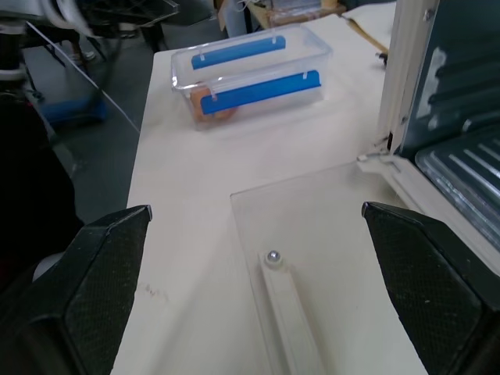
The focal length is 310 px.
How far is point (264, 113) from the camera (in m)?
0.413
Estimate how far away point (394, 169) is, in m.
0.254
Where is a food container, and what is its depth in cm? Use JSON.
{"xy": [233, 80], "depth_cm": 36.3}
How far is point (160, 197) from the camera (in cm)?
32.5
